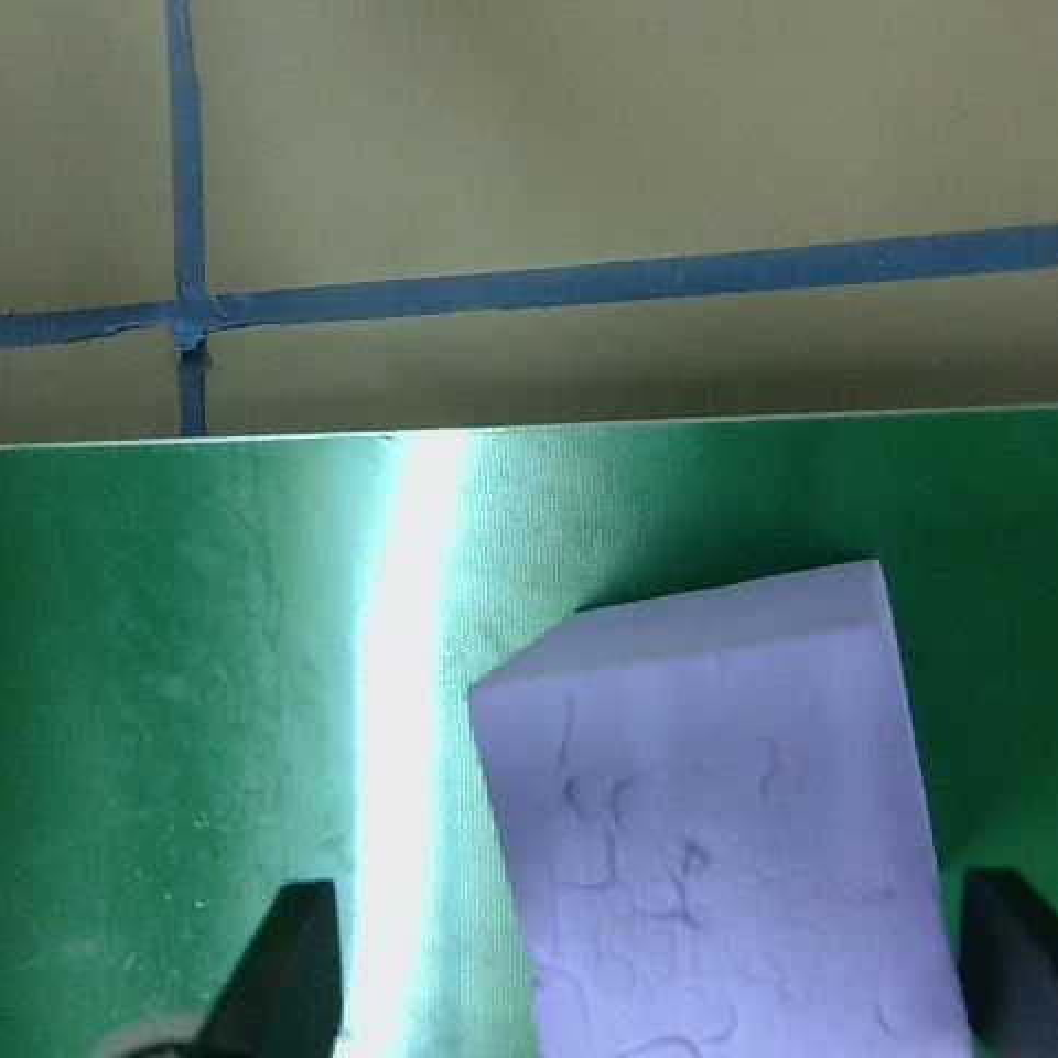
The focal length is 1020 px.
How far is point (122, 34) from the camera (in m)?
0.298
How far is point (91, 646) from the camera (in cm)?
23.2
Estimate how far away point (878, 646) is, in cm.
13.5
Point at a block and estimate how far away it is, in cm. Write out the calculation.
Pixel: (717, 814)
Edges: (510, 883), (927, 806)
Apparent span = √((927 − 510)² + (883 − 806)²) = 424 px
Real span ≈ 5.9 cm
Distance from the camera = focal length × real span / apparent span = 1020 × 5.9 / 424 = 14.2 cm
